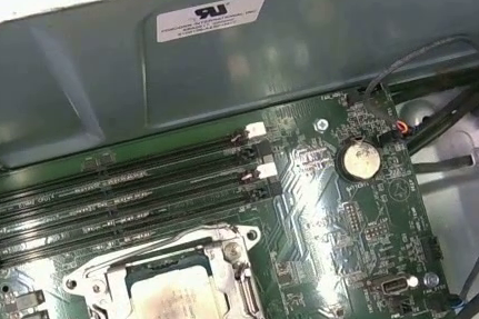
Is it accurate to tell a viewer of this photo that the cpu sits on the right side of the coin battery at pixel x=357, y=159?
No
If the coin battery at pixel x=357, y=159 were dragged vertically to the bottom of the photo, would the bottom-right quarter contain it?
Yes
